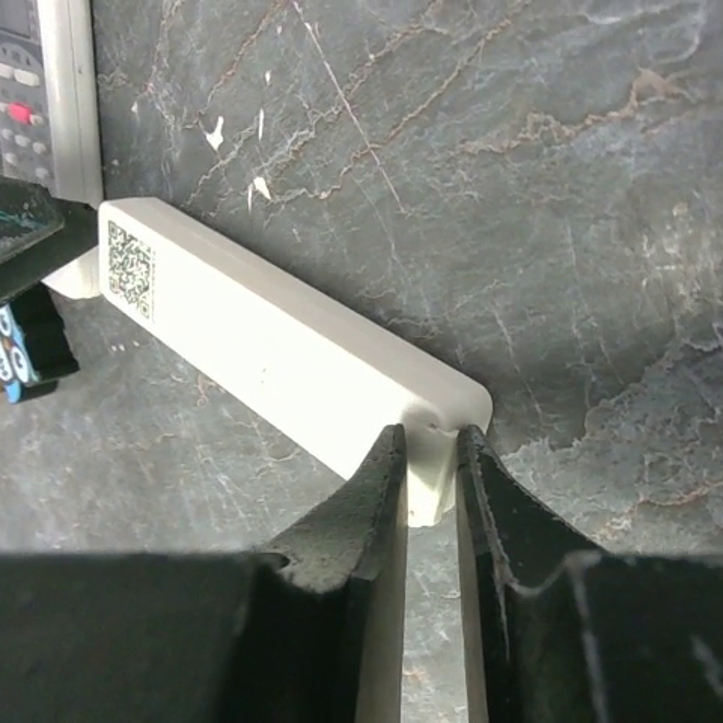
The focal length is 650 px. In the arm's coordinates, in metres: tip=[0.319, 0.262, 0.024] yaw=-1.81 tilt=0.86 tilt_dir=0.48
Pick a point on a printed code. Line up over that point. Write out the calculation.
Printed code: pixel (131, 256)
Where the gripper would land: (477, 415)
Offset right in the image: about -0.118 m
Offset up in the image: about 0.033 m
Image right, in the arm's axes = (cos(yaw), sin(yaw)) = (cos(-1.81), sin(-1.81)) = (-0.237, -0.972)
Image up, in the arm's axes = (-sin(yaw), cos(yaw)) = (0.972, -0.237)
Move = offset right * image right + offset up * image up = -0.118 * (-0.237, -0.972) + 0.033 * (0.972, -0.237) = (0.060, 0.107) m
New position = tip + move = (0.319, 0.262) + (0.060, 0.107) = (0.379, 0.369) m
Length of the move = sqrt(0.060^2 + 0.107^2) = 0.123 m
Lined up before the move (within 0.02 m)? 0.123 >= 0.02, so no
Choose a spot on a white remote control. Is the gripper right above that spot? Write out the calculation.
White remote control: pixel (38, 30)
Where the gripper would land: (477, 415)
Offset right in the image: about -0.167 m
Offset up in the image: about 0.105 m
Image right, in the arm's axes = (cos(yaw), sin(yaw)) = (cos(-1.81), sin(-1.81)) = (-0.237, -0.972)
Image up, in the arm's axes = (-sin(yaw), cos(yaw)) = (0.972, -0.237)
Move = offset right * image right + offset up * image up = -0.167 * (-0.237, -0.972) + 0.105 * (0.972, -0.237) = (0.142, 0.137) m
New position = tip + move = (0.319, 0.262) + (0.142, 0.137) = (0.461, 0.399) m
Length of the move = sqrt(0.142^2 + 0.137^2) = 0.197 m
Lined up (within 0.02 m)? 0.197 >= 0.02, so no
